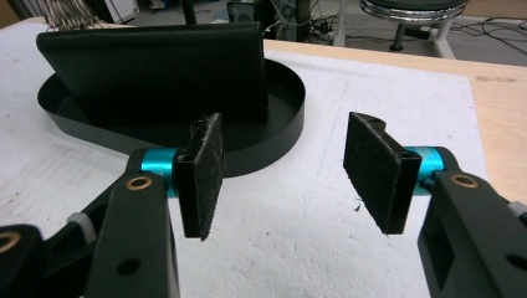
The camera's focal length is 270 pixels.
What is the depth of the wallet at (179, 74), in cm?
24.6
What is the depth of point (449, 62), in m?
0.355
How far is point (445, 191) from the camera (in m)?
0.067
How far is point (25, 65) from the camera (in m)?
0.410
